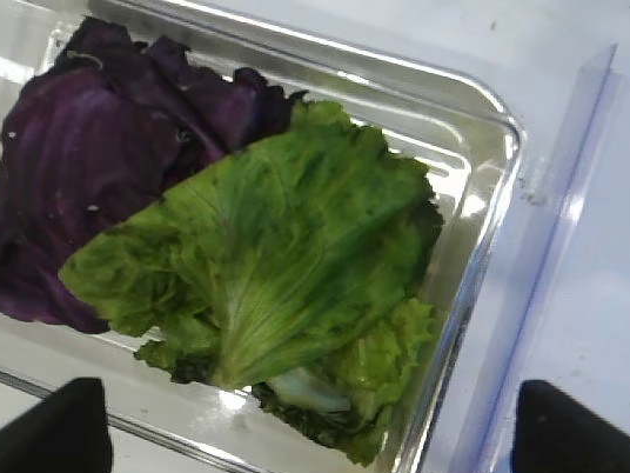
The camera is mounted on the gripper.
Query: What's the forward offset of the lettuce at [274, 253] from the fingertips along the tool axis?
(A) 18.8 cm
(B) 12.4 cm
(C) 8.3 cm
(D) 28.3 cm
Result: C
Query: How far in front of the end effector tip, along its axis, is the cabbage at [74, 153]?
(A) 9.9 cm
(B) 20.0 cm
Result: A
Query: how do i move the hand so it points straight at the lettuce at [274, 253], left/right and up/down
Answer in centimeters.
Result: left: 1.2 cm, up: 0.7 cm
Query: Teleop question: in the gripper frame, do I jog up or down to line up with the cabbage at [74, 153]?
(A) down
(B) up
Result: B
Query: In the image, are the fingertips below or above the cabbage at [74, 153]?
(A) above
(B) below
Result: B
